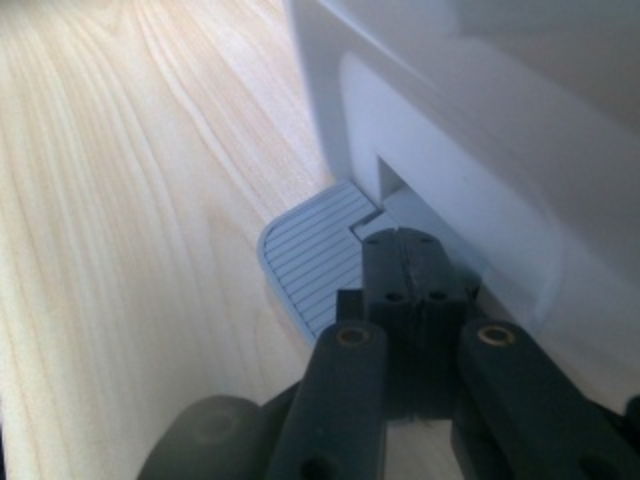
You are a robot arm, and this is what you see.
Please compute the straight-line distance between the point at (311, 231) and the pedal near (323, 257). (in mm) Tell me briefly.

The point at (311, 231) and the pedal near (323, 257) are 15 millimeters apart.

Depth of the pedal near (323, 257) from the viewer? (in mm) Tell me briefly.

The pedal near (323, 257) sits 126 millimeters from the camera.

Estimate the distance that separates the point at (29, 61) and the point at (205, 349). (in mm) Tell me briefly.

Straight-line distance, the point at (29, 61) to the point at (205, 349): 186 millimeters.

